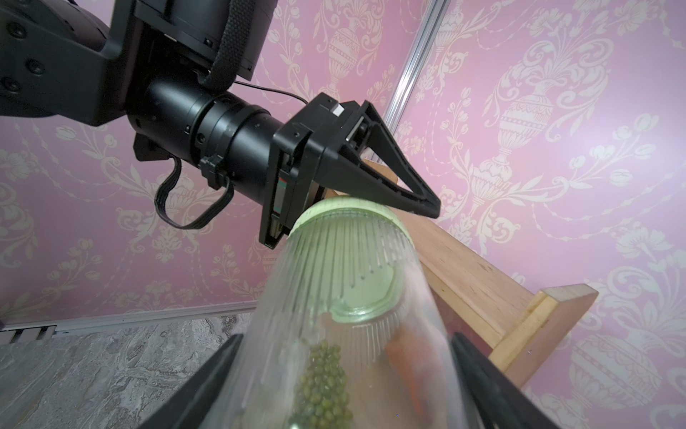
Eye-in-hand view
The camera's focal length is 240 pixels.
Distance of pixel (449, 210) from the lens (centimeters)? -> Roughly 55.7 centimetres
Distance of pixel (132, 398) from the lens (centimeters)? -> Roughly 41.7 centimetres
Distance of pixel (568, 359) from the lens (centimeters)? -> Roughly 37.4 centimetres
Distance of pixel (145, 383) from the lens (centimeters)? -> Roughly 44.1 centimetres
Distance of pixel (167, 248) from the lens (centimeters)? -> Roughly 56.5 centimetres
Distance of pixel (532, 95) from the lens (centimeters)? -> Roughly 45.5 centimetres
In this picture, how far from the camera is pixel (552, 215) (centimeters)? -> Roughly 41.1 centimetres
